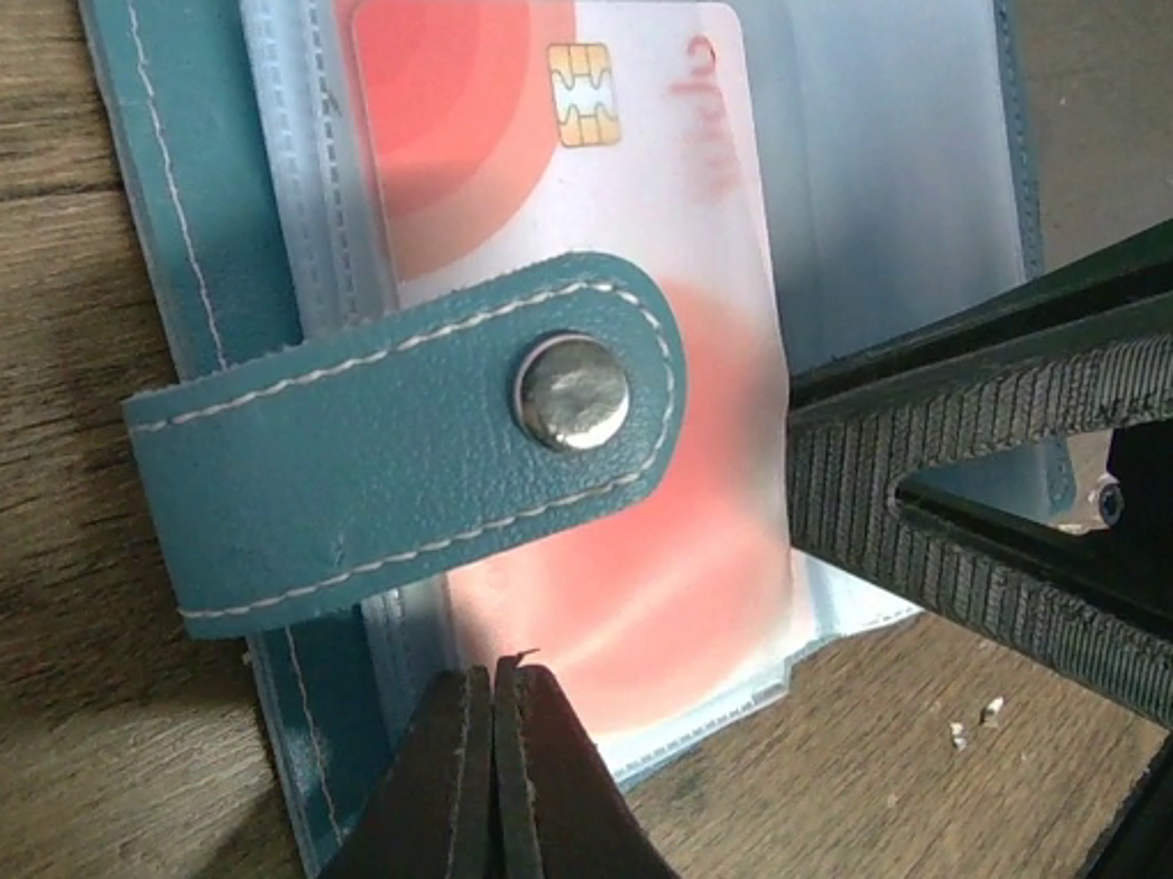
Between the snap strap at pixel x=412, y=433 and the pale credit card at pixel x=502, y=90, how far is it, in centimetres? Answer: My estimate is 4.2cm.
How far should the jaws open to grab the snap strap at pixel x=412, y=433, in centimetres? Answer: Just about 2.1cm.
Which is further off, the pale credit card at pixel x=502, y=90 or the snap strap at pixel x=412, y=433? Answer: The farther one is the pale credit card.
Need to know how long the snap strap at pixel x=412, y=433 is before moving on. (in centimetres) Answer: My estimate is 4.6cm.
